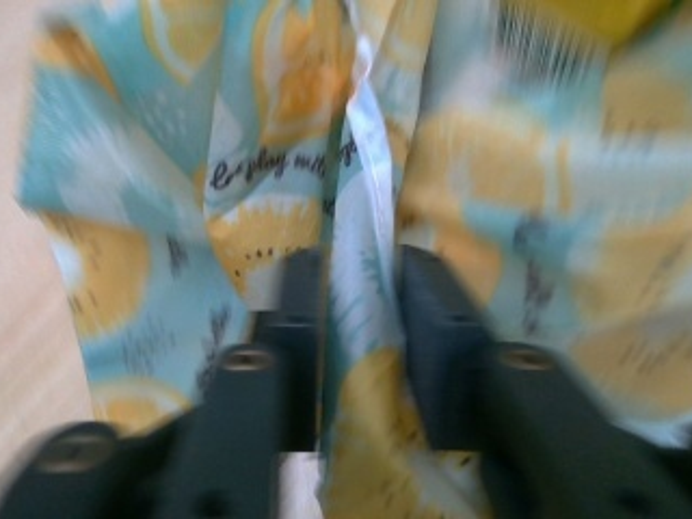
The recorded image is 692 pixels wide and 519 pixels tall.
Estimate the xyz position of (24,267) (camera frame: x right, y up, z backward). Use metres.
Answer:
(-0.119, -0.003, -0.164)

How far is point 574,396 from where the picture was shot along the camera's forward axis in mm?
65

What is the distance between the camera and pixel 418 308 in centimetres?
8.9

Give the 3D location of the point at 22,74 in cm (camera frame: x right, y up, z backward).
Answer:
(-14.5, 8.3, -19.9)

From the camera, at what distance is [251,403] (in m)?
0.062

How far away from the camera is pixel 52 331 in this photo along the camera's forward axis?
153 millimetres

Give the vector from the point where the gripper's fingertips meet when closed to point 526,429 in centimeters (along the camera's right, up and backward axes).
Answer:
(2.1, -1.4, 5.4)

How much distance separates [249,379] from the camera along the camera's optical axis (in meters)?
0.067

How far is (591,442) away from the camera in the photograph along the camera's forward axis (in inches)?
2.24

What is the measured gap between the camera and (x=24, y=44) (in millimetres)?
205

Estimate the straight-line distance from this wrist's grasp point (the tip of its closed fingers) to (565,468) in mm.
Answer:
67

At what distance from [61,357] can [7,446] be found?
1.26 inches

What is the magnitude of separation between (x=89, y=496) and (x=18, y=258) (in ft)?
0.499

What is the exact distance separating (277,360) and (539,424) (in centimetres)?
3.7

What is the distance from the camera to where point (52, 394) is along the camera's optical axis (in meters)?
0.146

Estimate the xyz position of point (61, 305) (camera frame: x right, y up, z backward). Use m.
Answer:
(-0.099, -0.016, -0.156)

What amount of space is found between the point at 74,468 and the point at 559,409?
6.1 cm

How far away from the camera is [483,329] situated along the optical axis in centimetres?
7.8
